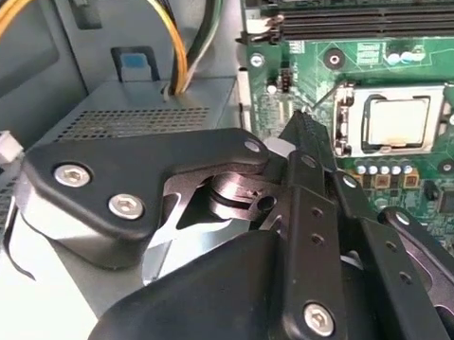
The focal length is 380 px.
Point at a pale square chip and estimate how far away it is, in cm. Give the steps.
Position in the image: (396, 121)
Endpoints: (368, 122), (426, 122)
Apparent size = 426 - 368 = 58 px
True size ≈ 3.4 cm
Depth = focal length · true size / apparent size = 380 · 3.4 / 58 = 22.3 cm
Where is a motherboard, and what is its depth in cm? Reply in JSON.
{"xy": [430, 47], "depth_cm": 20.5}
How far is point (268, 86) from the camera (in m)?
0.213
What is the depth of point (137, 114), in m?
0.202
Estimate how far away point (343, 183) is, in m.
0.128
